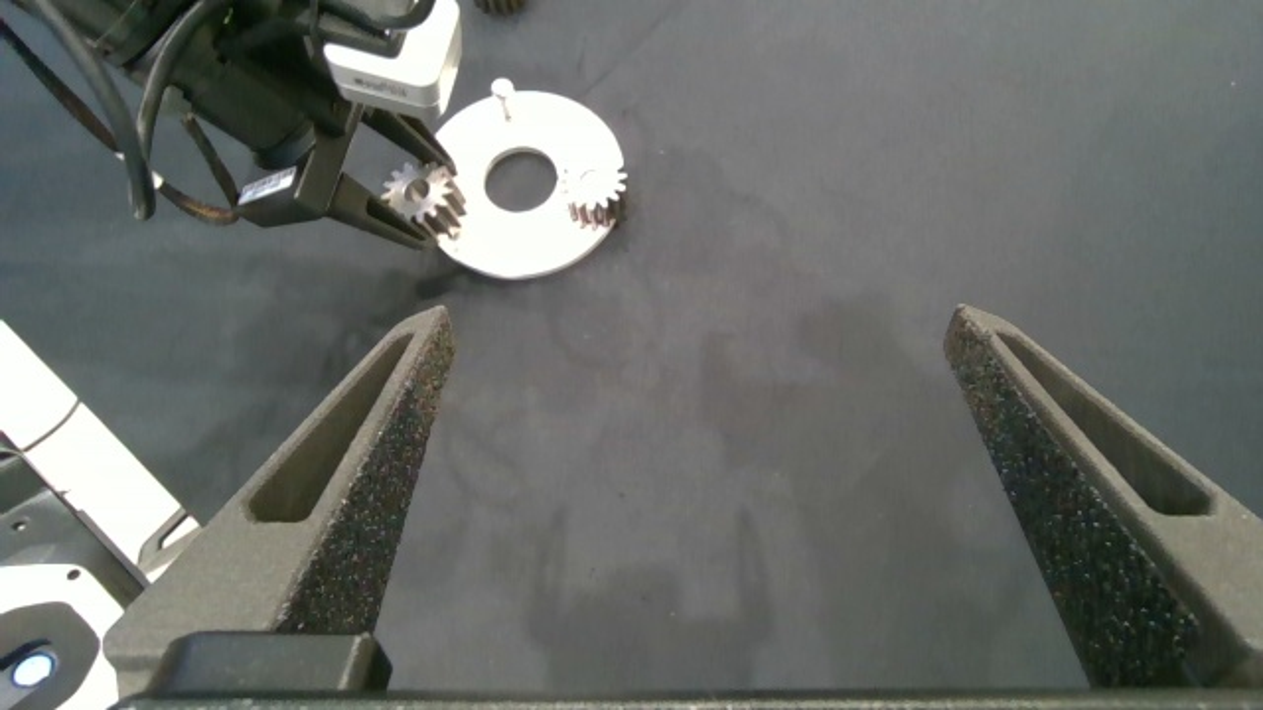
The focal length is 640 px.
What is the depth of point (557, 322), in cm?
40.3
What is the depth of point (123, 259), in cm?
42.7
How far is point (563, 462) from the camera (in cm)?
37.8
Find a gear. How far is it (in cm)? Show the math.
Location: (423, 196)
Opposite edges: (398, 172), (458, 220)
Apparent span = sqrt((458 - 398)^2 + (220 - 172)^2) = 77 px
Real span ≈ 4.4 cm
Distance = focal length * real span / apparent span = 640 * 4.4 / 77 = 36.6 cm
